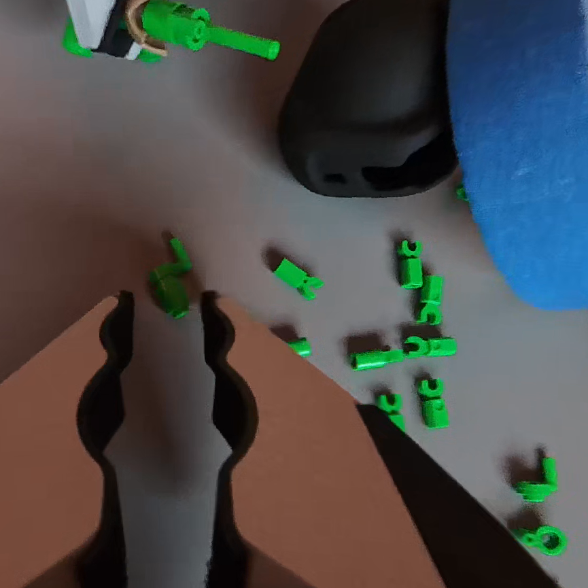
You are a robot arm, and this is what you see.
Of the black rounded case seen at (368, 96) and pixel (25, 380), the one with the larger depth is the black rounded case seen at (368, 96).
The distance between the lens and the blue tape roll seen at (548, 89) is 12.2 cm.
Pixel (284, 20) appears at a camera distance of 18.5 cm.
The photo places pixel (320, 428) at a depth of 9.1 cm.
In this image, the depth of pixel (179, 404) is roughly 14.8 cm.
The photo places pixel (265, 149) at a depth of 17.3 cm.
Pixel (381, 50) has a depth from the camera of 13.9 cm.
